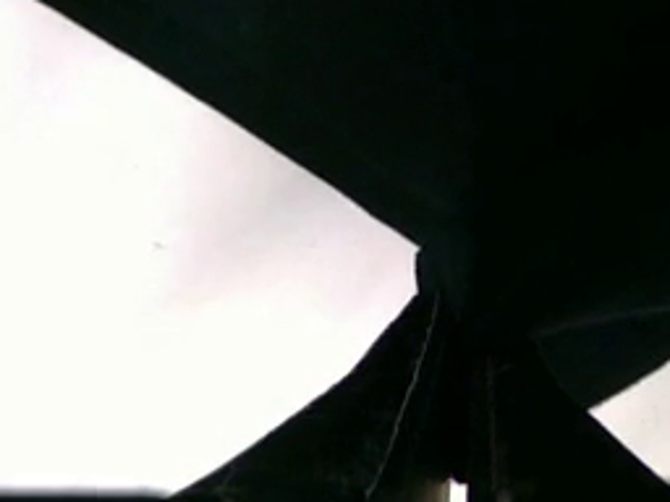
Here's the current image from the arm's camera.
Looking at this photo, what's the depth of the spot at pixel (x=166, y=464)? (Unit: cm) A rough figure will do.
25 centimetres.
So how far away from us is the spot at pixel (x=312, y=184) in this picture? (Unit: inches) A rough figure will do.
7 inches.
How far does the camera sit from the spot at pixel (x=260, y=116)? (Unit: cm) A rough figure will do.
18 centimetres.
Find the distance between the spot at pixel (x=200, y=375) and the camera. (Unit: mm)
230 millimetres.
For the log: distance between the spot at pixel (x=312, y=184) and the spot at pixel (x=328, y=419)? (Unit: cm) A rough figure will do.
9 centimetres.
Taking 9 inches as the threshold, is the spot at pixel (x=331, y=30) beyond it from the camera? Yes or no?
No.
